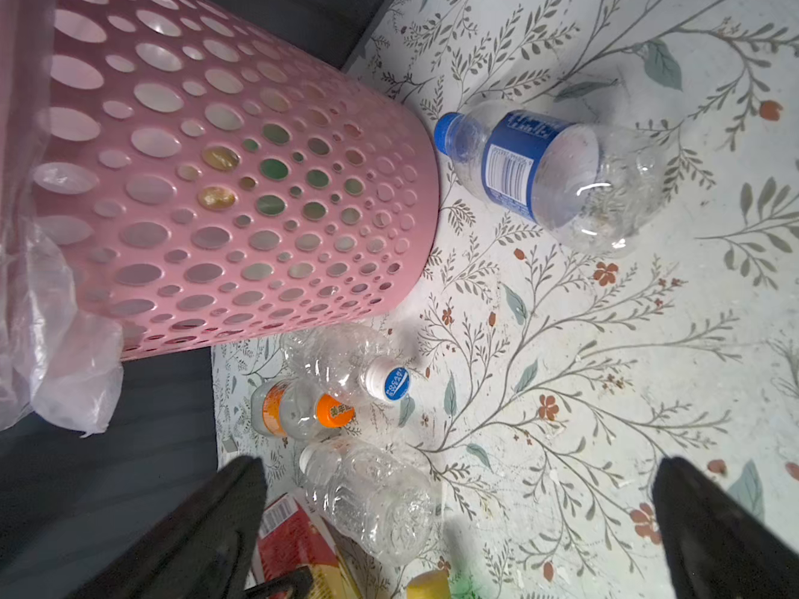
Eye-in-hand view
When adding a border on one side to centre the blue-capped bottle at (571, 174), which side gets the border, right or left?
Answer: right
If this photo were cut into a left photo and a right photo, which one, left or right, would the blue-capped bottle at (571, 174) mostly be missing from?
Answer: left
